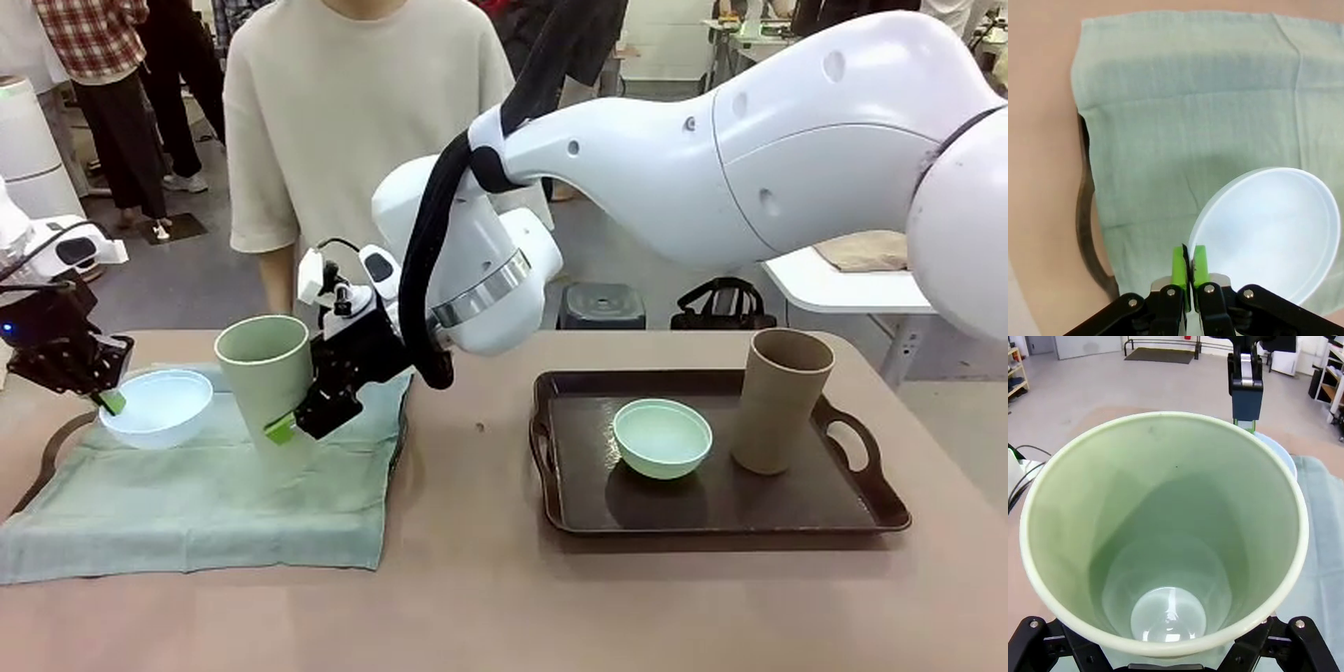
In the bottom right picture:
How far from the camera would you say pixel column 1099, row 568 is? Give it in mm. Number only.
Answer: 133
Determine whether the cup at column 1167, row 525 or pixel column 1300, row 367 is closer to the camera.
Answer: cup at column 1167, row 525
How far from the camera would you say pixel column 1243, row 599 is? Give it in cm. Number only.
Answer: 11.9
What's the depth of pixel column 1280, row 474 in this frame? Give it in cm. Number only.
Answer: 9.3
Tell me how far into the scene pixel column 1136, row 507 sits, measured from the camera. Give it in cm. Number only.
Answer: 13.7
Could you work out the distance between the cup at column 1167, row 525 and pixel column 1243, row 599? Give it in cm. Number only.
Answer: 6.1
